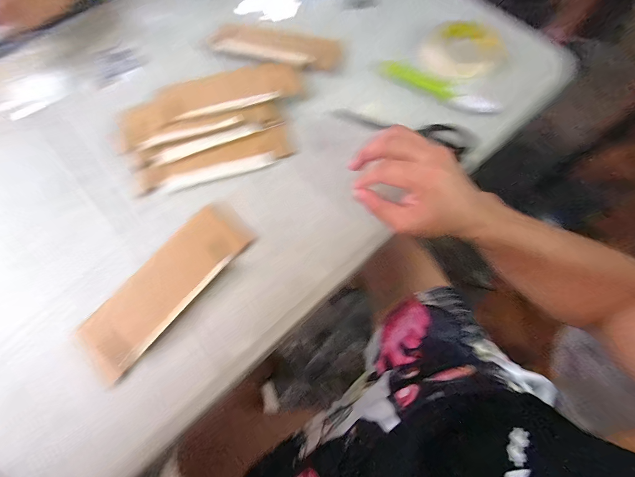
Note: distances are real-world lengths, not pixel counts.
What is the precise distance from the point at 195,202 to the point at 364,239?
0.216m

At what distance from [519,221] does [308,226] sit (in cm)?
23.4

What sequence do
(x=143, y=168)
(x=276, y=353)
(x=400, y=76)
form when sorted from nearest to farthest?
(x=143, y=168) < (x=400, y=76) < (x=276, y=353)

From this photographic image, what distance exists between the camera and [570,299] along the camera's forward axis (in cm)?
28.7

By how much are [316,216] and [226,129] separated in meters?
0.167

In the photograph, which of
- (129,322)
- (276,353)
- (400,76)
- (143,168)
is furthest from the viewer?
(276,353)

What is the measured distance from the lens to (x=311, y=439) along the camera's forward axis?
43.1 cm

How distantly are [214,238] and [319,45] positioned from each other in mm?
321

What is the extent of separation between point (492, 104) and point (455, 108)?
44 millimetres

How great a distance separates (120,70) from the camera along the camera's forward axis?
1.358ft

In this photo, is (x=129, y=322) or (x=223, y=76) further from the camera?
(x=223, y=76)

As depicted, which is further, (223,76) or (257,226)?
(223,76)

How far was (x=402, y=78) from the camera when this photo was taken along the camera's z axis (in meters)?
0.379

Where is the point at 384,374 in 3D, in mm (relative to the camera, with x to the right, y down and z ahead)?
(118, 239, 473)

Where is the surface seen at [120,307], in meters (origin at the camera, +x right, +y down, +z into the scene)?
(-0.211, 0.074, 0.288)

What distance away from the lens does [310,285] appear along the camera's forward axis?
0.346m

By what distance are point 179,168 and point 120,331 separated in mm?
200

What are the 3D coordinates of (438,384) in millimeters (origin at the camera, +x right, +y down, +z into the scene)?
(181, 218, 401)

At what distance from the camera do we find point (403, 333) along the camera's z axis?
1.565ft

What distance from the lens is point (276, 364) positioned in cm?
99.9

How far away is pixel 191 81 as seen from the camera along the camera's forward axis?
38.2 cm

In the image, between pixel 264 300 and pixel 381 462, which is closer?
pixel 264 300

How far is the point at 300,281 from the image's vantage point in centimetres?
34.5
